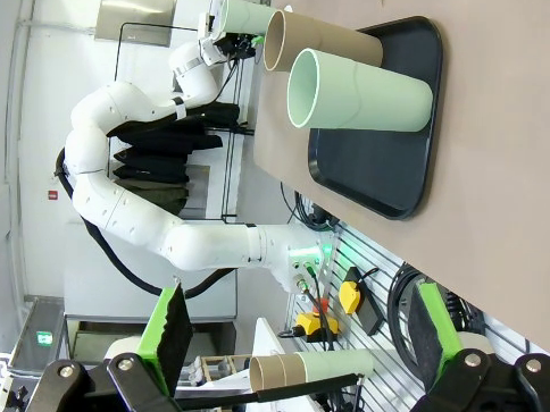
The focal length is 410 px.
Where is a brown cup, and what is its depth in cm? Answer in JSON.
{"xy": [292, 33], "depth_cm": 50.8}
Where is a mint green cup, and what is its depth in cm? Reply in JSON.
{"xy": [335, 92], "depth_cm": 41.0}
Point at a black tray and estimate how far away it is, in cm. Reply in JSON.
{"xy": [373, 167], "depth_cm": 59.4}
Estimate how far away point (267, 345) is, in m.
1.216
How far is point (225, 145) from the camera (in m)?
4.295
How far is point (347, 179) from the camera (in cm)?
66.2
